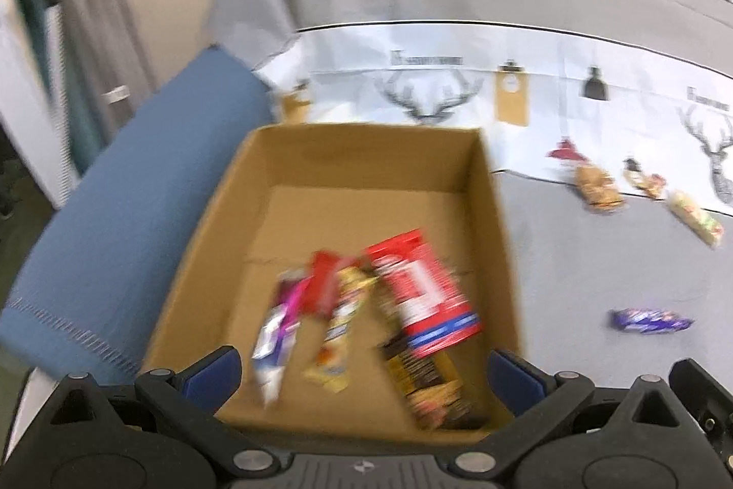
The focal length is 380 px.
Imagine someone sliding the purple packet at column 276, row 337 over to the red packet at column 437, row 317. Right or left, in the image?
right
Direction check: does moving the blue cushion at column 87, row 298 to the red packet at column 437, row 317 mean going left or right in the image?
right
Which direction, right or left, gets the blue cushion at column 87, row 298 over to the cardboard box at column 299, row 190?
right
Is the width of the purple packet at column 276, row 337 larger than 2 centimeters? Write 1 for yes and 0 for no.
1
The red packet at column 437, row 317 stays where it is. Does the cardboard box at column 299, row 190 need to move up or down in the image to get there?
down
For the cardboard box at column 299, row 190 to reach the red packet at column 437, row 317, which depth direction relative to the camera is needed: farther or closer?
closer
